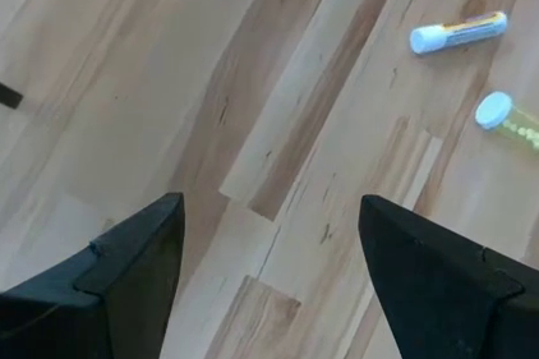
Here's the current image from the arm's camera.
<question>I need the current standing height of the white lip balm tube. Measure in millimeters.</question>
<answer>17 mm</answer>
